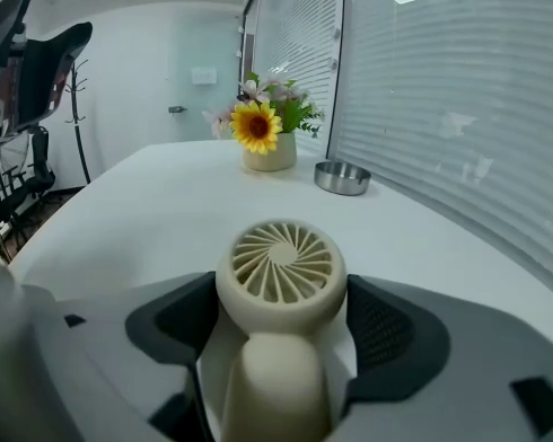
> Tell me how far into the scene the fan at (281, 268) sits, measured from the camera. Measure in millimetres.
I'd estimate 78 millimetres.
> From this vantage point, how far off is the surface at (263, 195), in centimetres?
The surface at (263, 195) sits about 24.4 centimetres away.
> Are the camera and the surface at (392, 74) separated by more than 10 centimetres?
yes
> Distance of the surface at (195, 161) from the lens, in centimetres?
It's roughly 37.9 centimetres from the lens.
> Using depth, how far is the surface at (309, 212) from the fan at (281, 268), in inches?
Best guess: 5.5 inches.
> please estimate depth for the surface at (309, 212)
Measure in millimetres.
Estimated at 209 millimetres.
